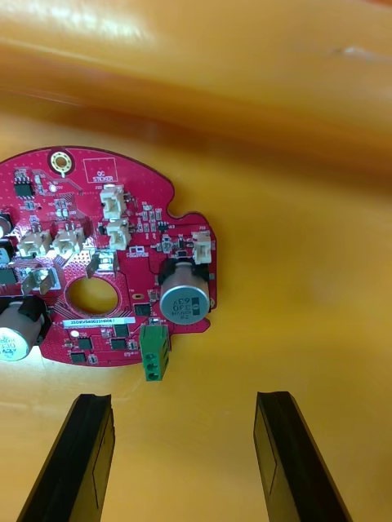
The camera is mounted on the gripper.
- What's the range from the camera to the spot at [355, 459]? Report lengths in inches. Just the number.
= 6.4
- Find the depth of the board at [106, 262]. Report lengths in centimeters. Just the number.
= 11.1
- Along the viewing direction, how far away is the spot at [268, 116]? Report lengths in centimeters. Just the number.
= 10.5
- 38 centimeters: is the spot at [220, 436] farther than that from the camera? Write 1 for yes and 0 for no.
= 0
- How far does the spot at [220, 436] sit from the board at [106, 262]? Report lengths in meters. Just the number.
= 0.107
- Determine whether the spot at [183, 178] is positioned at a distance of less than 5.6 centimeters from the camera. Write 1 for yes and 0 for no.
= 0
